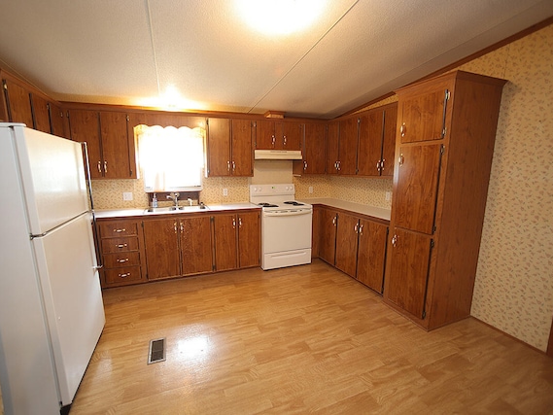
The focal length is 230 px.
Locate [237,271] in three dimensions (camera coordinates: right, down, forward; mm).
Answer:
(-615, 989, 3569)

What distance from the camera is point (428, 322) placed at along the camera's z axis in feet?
7.58

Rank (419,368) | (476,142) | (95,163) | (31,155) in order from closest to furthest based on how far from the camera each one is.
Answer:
(31,155), (419,368), (476,142), (95,163)

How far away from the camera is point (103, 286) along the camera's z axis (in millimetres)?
2914

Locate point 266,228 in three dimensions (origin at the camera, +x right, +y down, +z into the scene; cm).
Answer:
(-16, 32, 353)

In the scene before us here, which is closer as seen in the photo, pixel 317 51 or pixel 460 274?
pixel 317 51

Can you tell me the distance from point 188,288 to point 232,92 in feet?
8.54

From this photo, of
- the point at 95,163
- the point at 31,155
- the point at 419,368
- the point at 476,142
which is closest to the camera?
the point at 31,155

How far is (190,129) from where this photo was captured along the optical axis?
11.5 ft

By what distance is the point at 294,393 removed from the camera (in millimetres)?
1630

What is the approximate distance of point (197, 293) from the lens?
9.57ft

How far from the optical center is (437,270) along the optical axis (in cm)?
226

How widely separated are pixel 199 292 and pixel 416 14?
336cm

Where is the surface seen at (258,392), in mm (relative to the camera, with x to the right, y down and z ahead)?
(-136, 1290, 1625)

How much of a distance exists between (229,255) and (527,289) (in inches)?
125

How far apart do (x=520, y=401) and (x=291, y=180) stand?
3496 mm

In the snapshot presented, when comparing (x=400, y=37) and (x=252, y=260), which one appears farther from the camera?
(x=252, y=260)

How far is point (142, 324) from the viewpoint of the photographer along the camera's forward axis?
229 cm

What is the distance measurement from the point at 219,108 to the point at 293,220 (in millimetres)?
2094

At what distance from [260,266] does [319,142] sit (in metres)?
2.35

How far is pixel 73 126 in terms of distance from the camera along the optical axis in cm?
283

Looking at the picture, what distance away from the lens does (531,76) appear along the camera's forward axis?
80.6 inches
